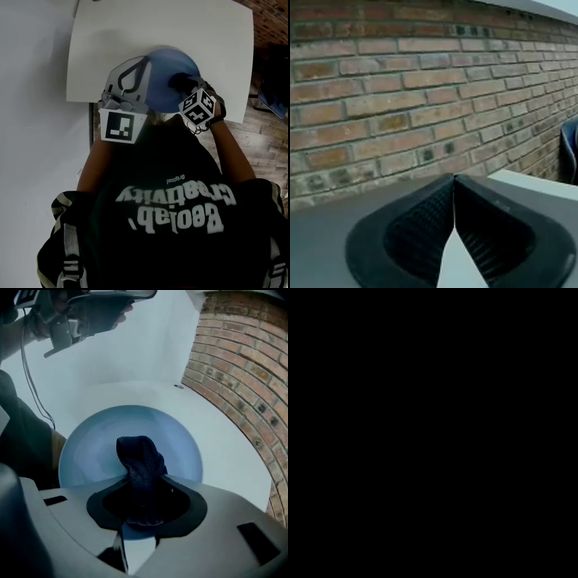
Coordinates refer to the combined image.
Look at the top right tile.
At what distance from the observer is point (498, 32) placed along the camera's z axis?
2.305ft

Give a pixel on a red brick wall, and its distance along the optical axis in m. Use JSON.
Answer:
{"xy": [395, 80], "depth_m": 0.539}

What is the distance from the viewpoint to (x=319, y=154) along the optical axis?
0.476 metres

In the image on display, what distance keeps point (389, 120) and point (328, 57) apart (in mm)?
252

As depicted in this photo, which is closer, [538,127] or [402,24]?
[402,24]

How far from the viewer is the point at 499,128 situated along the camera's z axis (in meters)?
0.737

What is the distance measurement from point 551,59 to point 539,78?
197 mm

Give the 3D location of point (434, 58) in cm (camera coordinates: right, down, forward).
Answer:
(0.0, -28.4, 58.5)

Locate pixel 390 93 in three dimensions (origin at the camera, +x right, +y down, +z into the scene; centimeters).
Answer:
(-12.9, -14.5, 53.8)

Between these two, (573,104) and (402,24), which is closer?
(402,24)

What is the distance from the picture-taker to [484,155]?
712 mm

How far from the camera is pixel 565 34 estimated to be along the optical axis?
0.988 metres

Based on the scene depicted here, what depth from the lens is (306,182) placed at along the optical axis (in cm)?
47.0

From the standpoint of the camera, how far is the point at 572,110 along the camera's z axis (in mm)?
1024

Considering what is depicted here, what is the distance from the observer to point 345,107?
0.490 m

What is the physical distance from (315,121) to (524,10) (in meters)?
1.001

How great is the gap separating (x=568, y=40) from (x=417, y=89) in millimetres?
1212

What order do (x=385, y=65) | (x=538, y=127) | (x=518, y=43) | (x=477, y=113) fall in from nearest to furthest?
(x=385, y=65) < (x=477, y=113) < (x=518, y=43) < (x=538, y=127)
